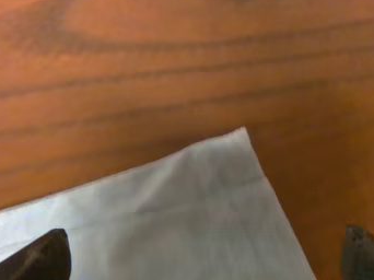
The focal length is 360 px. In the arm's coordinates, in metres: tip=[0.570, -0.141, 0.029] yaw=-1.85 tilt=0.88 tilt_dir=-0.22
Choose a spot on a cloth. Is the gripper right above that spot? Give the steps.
Cloth: at (184, 227)
Going straight down, the gripper lands at: (208, 267)
Offset right in the image ≈ -0.008 m
Offset up in the image ≈ 0.013 m
Image right, in the arm's axes = (cos(yaw), sin(yaw)) = (cos(-1.85), sin(-1.85)) = (-0.276, -0.961)
Image up, in the arm's axes = (-sin(yaw), cos(yaw)) = (0.961, -0.276)
Move = offset right · image right + offset up · image up = -0.008 · (-0.276, -0.961) + 0.013 · (0.961, -0.276) = (0.015, 0.004) m
Goal = tip + move = (0.570, -0.141) + (0.015, 0.004) = (0.585, -0.137) m
Distance to move = √(0.015² + 0.004²) = 0.016 m
Lined up (within 0.02 m)? 0.016 < 0.02, so yes
